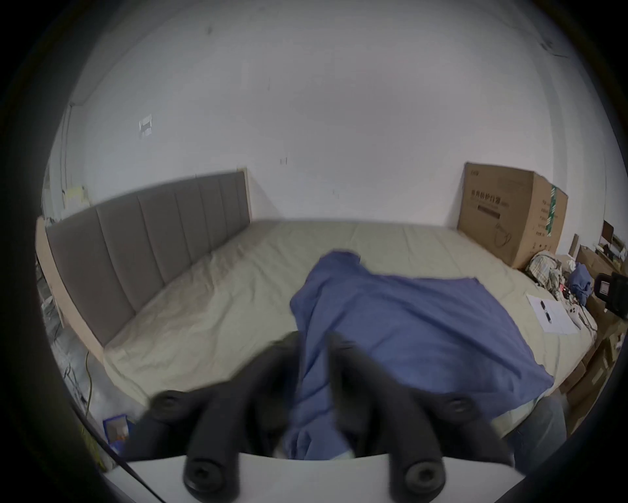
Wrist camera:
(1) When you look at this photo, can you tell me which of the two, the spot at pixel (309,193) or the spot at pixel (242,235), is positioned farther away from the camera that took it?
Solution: The spot at pixel (309,193).
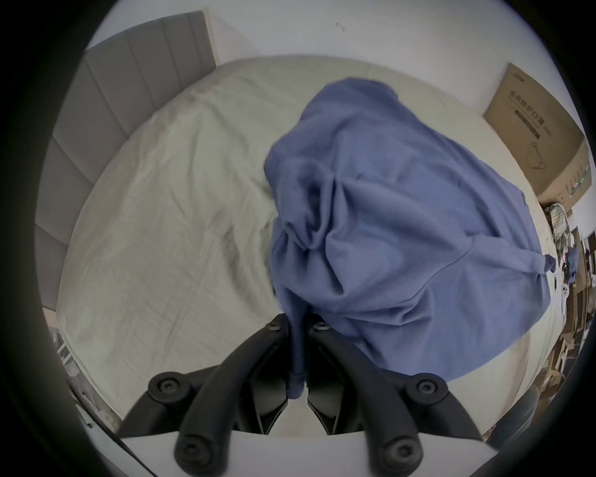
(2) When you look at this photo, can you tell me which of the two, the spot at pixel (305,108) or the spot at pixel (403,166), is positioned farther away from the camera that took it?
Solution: The spot at pixel (305,108).
